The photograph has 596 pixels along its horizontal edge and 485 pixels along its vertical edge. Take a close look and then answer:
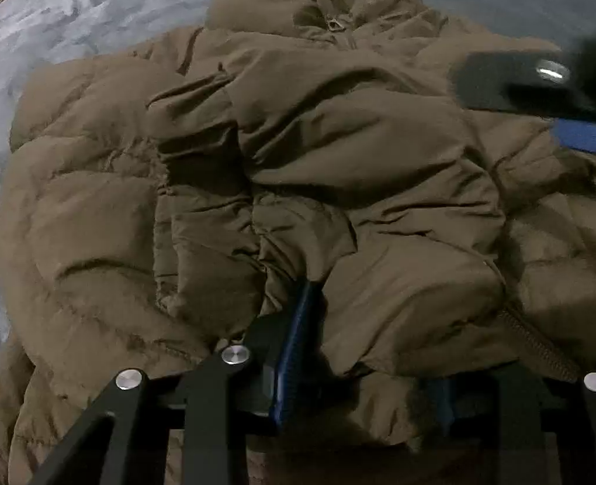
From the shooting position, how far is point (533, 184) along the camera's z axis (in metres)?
0.119

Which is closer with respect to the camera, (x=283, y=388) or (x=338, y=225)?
(x=283, y=388)

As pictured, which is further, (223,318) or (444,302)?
(223,318)

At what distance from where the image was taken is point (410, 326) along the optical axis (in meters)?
0.082

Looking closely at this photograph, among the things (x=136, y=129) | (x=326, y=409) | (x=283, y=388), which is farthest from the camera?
(x=136, y=129)

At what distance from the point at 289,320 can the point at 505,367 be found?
0.190ft

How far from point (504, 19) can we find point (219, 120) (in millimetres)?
587

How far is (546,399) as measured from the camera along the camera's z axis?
0.061 metres

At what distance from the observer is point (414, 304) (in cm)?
8.3

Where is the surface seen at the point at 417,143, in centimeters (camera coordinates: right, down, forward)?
(3.7, -3.1, 10.6)

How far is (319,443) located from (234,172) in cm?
10.1

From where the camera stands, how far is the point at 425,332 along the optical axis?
0.268 feet

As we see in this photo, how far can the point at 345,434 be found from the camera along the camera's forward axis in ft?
0.318

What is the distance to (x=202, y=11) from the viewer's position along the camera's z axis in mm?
456

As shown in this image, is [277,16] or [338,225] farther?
[277,16]

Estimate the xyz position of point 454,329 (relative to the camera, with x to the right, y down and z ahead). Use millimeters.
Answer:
(38, 22, 82)

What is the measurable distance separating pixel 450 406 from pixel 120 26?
2.007 ft

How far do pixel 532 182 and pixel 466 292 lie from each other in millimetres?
72

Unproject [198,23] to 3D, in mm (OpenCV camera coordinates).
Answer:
(-154, -301, 434)

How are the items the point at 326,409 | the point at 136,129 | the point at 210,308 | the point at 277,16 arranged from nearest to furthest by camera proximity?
the point at 326,409
the point at 210,308
the point at 136,129
the point at 277,16

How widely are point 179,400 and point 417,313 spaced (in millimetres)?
60

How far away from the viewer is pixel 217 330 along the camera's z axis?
0.133 meters

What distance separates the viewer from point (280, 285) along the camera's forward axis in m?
0.123
